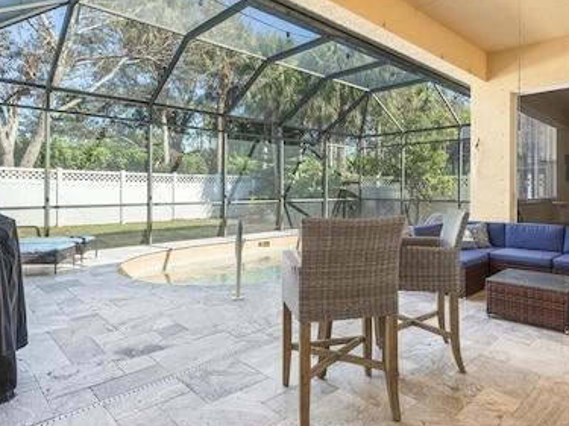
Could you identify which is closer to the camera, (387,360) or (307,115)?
(387,360)

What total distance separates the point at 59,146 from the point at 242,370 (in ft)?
17.0

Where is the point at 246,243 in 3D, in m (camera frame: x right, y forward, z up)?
(-0.70, 7.72, -0.57)

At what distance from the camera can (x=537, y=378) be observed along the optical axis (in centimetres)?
237

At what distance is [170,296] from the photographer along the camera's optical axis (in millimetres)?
4162

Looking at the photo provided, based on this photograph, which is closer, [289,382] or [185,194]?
[289,382]

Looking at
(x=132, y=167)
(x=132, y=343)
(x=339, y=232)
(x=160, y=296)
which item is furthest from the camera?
(x=132, y=167)

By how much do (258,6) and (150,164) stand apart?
3.50 meters

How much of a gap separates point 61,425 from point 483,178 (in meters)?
5.37

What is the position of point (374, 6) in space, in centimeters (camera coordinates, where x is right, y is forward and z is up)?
(86, 346, 197)

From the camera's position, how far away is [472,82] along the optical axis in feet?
17.4

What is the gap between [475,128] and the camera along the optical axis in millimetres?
5399

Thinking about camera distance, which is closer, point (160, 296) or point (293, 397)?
point (293, 397)

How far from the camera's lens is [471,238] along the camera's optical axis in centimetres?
470

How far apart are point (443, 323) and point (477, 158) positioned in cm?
341

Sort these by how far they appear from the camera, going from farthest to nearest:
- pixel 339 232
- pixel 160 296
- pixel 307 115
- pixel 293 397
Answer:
pixel 307 115
pixel 160 296
pixel 293 397
pixel 339 232

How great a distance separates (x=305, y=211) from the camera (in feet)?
29.0

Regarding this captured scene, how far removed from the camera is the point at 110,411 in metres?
2.21

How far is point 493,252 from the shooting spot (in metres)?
4.43

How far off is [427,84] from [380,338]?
6.41 meters

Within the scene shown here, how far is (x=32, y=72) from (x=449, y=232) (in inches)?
235

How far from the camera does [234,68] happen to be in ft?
21.8

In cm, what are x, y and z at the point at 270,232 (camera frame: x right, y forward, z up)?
(-24, 834, -39)
